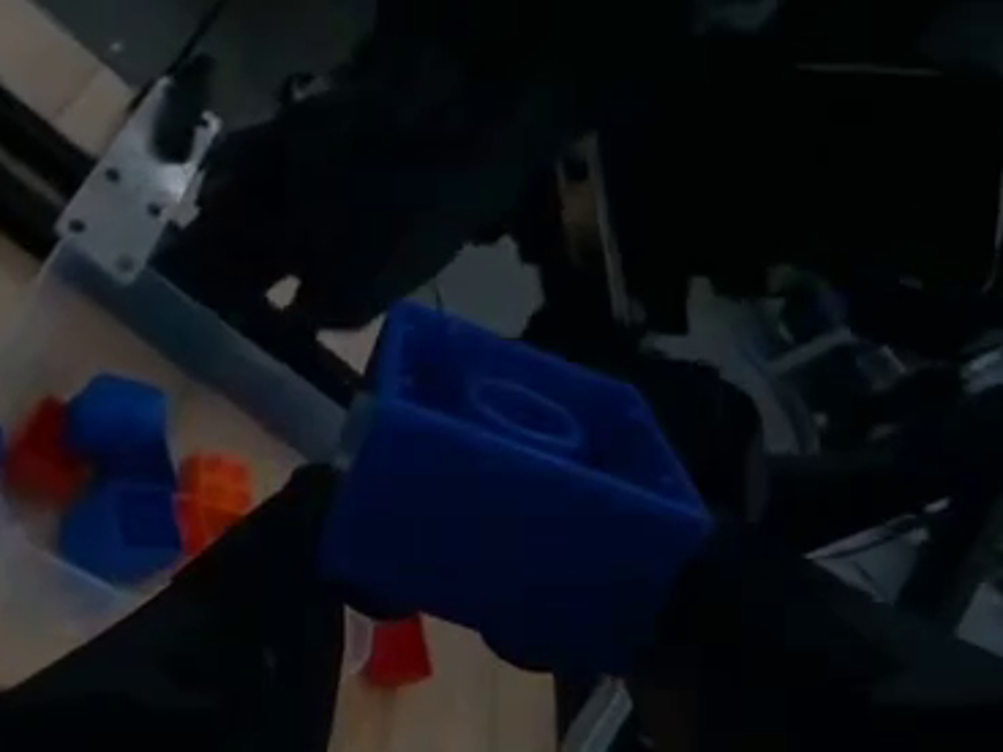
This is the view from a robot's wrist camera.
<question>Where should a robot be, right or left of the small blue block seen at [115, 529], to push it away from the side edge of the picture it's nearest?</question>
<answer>left</answer>
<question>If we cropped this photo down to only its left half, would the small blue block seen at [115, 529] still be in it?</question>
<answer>yes</answer>
